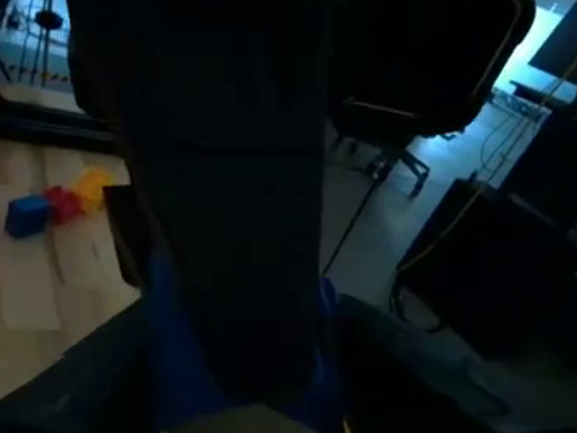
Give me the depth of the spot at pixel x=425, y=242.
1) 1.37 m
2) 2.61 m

2)

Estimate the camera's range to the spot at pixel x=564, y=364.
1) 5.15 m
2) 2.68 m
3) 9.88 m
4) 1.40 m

2)

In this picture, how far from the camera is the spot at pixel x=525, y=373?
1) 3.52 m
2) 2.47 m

2)

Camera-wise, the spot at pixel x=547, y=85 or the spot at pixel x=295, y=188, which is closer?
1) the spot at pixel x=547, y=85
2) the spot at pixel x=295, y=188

2)

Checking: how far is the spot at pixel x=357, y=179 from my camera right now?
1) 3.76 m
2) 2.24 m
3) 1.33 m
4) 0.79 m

1)

